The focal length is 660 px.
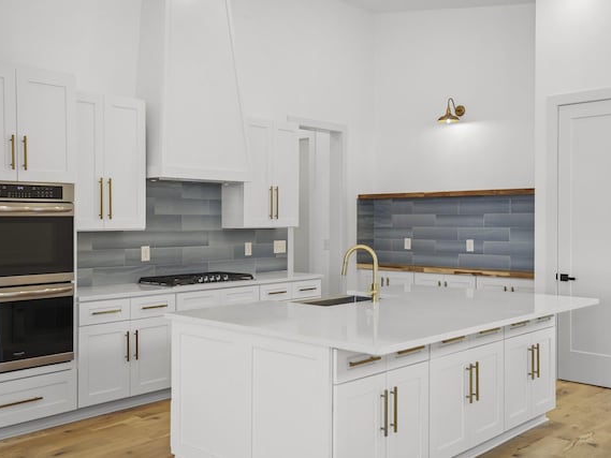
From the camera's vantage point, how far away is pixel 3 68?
395 centimetres

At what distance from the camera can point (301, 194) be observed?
7.79 metres

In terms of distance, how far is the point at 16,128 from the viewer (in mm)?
4019

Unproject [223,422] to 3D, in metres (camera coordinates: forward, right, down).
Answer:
(3.20, -0.40, 0.94)

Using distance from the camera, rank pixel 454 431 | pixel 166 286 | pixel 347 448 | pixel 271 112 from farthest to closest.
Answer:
pixel 271 112
pixel 166 286
pixel 454 431
pixel 347 448

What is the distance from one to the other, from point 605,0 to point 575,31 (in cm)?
30

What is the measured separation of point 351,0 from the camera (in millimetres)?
6950

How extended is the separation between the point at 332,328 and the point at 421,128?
4595 millimetres

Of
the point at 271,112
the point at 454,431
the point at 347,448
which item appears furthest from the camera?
the point at 271,112

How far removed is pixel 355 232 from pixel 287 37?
220 cm

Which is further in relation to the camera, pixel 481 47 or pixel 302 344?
pixel 481 47

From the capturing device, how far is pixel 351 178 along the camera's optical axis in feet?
23.6

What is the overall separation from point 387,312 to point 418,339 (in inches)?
28.3

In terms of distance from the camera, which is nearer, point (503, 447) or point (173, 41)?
point (503, 447)

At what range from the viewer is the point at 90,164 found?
454 centimetres

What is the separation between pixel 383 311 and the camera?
11.4ft

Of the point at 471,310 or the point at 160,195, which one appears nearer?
the point at 471,310

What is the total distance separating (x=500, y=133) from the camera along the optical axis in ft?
21.4

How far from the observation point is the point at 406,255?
697 cm

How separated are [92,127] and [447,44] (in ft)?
13.1

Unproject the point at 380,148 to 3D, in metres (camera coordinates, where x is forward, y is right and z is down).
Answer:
(7.46, 0.85, -0.91)

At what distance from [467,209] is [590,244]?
143 cm

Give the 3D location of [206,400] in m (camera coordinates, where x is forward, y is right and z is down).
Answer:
(3.28, -0.49, 0.86)
